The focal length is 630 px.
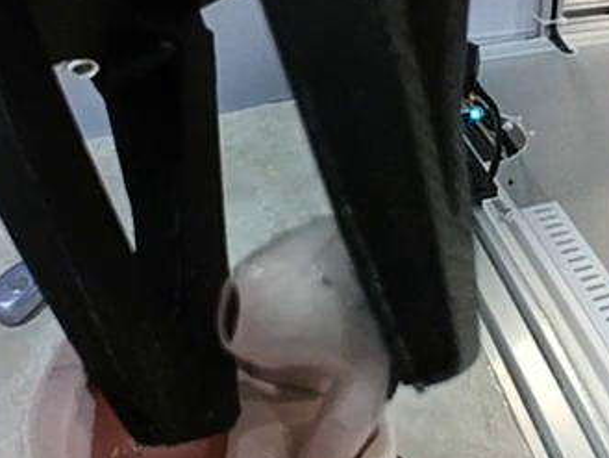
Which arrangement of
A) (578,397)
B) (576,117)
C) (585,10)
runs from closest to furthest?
(578,397) < (576,117) < (585,10)

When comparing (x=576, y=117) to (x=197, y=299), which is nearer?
(x=197, y=299)

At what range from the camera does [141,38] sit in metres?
0.093

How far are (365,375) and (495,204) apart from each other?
20.44 inches

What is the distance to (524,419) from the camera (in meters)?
0.394

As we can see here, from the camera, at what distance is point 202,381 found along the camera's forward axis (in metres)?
0.068

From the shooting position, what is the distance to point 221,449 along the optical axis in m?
0.074

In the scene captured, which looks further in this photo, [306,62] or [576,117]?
[576,117]

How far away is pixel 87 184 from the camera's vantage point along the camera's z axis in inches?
2.47

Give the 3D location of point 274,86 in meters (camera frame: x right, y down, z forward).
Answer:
(-0.037, -0.179, 0.777)

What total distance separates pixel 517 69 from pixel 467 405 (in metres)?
0.480

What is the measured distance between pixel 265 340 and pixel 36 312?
19.85 inches

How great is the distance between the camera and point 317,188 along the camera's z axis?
602 millimetres

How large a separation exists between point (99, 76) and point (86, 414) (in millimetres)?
59

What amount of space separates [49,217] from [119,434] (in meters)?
0.026

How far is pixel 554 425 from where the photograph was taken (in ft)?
1.265

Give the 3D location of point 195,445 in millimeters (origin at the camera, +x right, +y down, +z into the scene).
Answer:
(-13, 26, 73)

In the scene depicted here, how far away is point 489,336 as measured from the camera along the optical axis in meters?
0.449

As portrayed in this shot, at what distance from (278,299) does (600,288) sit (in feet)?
1.540

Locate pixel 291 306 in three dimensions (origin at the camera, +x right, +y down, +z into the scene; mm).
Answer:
(-1, 8, 63)

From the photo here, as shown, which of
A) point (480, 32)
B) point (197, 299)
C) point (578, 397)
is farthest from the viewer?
point (480, 32)

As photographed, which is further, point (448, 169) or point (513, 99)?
point (513, 99)

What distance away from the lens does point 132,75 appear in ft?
0.329
